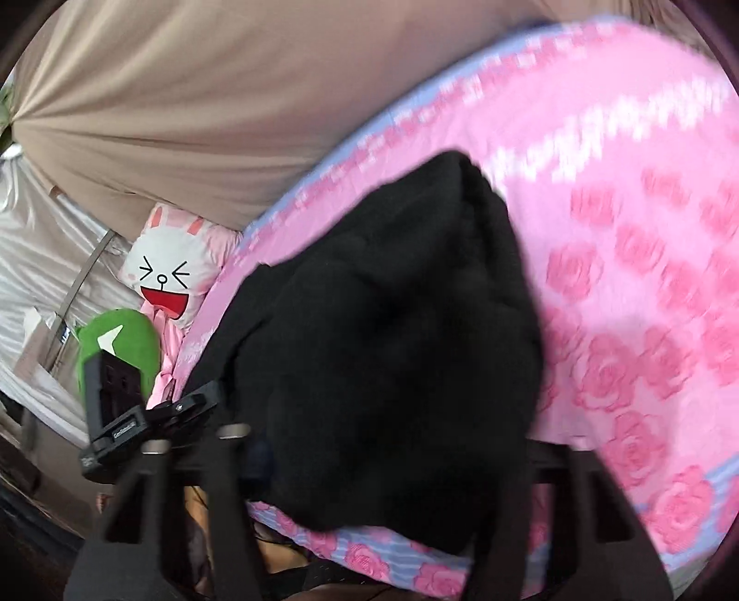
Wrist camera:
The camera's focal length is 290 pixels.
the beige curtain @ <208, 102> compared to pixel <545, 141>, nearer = pixel <545, 141>
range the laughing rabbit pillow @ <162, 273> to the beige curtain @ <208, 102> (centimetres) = 52.8
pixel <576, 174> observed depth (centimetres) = 15.4
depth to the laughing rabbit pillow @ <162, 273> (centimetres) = 69.8
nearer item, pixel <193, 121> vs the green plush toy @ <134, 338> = pixel <193, 121>
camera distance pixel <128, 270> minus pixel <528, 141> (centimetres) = 48.0
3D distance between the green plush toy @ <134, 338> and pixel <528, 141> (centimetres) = 100.9
